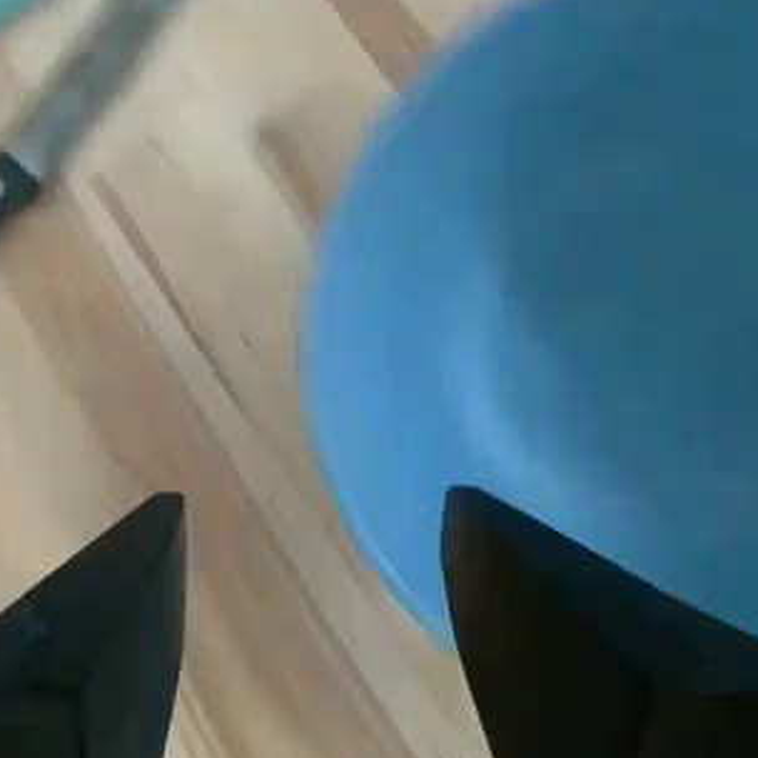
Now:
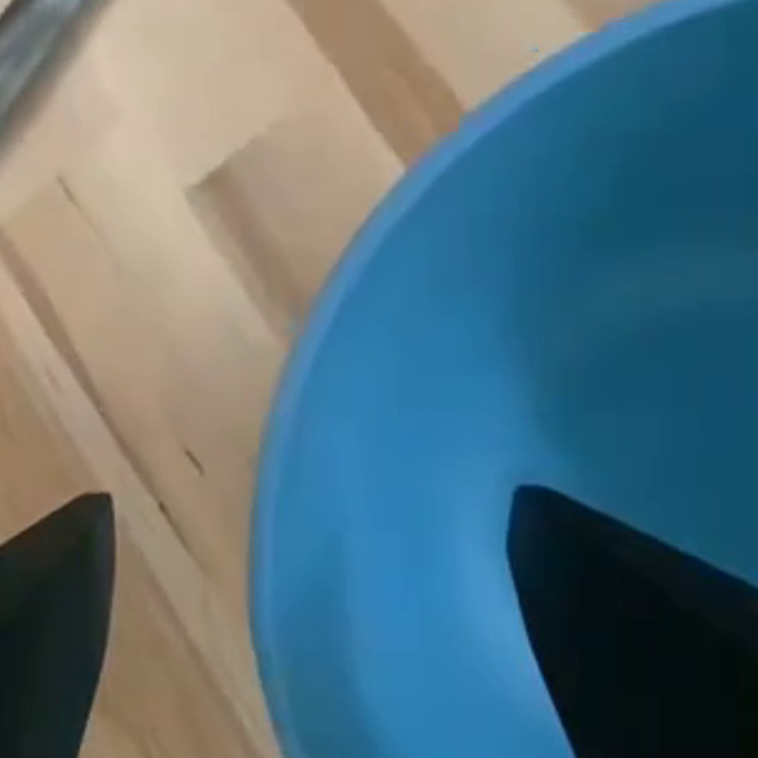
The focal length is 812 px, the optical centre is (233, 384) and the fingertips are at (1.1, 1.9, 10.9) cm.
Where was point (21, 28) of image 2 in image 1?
[118, 21]
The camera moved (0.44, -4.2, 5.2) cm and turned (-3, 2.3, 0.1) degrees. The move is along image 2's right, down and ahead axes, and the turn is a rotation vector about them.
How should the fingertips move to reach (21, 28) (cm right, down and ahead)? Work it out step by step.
Same point in image 1: (118, 21)
Lens distortion: small
Corrected for the turn = (118, 21) rotated by (3, -2.3, -0.1) degrees = (80, -34)
Shift in y = -34 - 28 = -62 px
Pixels from centre = -34 - 384 = -418 px
Depth = (focal length × move down - pixels from centre × move ahead) / shift = (812 × (-4.2) - (-418) × 5.2) / (-62) = (-3410.4 - (-2173.6)) / (-62) = -1236.8 / (-62) = 19.9 cm
Right of the camera ≈ -5.3 cm
Down from the camera ≈ -8.9 cm
From the fingertips = (right, down, depth) - fingertips = (-5.3, -8.9, 19.9) - (1.1, 1.9, 10.9) = (-6.4, -10.8, 9.0) cm
Between the fingers? no
